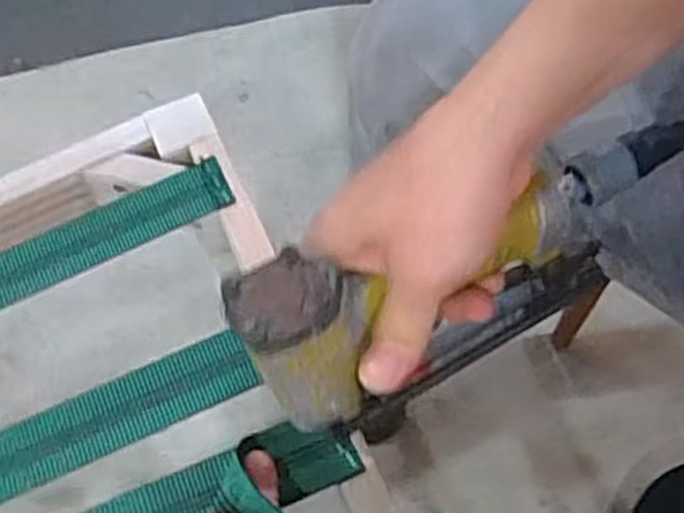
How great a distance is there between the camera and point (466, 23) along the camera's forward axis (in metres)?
0.573

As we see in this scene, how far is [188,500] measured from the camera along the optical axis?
1.637 feet

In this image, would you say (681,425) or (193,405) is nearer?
(193,405)

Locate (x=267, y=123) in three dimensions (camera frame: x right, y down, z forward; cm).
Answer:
(-10.2, -18.4, 121.2)

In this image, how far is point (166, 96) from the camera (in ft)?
4.249

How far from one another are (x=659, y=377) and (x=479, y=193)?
670 millimetres

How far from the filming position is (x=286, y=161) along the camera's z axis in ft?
3.874

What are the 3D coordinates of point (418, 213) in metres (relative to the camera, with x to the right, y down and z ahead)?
(0.033, -0.018, 0.377)

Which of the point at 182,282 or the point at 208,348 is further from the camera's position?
the point at 182,282

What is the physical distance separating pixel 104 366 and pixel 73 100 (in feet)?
1.425

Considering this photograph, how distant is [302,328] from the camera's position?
37.5cm

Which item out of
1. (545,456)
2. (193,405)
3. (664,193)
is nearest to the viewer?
(664,193)

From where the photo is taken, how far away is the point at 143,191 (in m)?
0.624

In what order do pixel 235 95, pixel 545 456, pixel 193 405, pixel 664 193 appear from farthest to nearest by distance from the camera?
pixel 235 95 → pixel 545 456 → pixel 193 405 → pixel 664 193

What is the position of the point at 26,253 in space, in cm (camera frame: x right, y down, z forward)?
(-21.5, -0.2, 60.2)

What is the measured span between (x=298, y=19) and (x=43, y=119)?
39.8 cm

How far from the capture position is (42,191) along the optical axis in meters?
0.642

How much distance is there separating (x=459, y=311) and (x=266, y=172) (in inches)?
30.77

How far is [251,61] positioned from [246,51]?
0.016 metres

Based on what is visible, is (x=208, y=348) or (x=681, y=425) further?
(x=681, y=425)

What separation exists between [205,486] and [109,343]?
0.602 metres

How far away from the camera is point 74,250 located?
608 mm

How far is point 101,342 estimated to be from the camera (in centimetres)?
106.4
